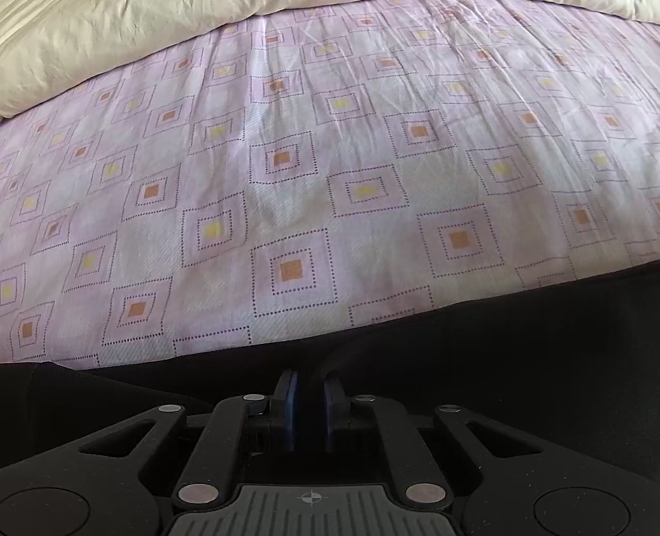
<question>Give the pixel coordinates of a pink patterned bed sheet.</question>
<answer>(294, 163)</answer>
